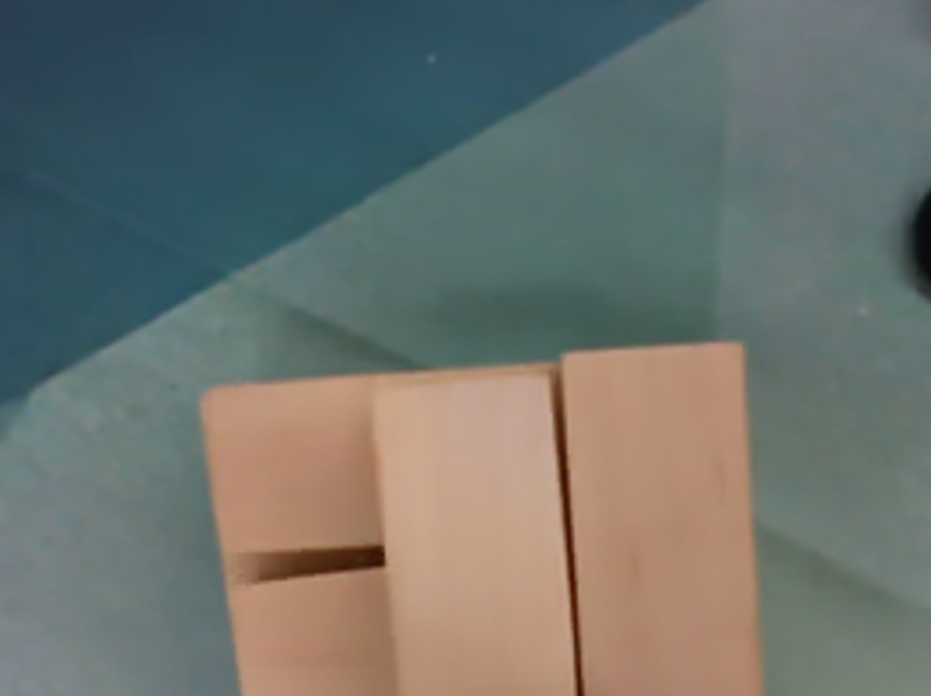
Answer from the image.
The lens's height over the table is 277 millimeters.
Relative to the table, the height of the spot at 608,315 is 0 millimeters.
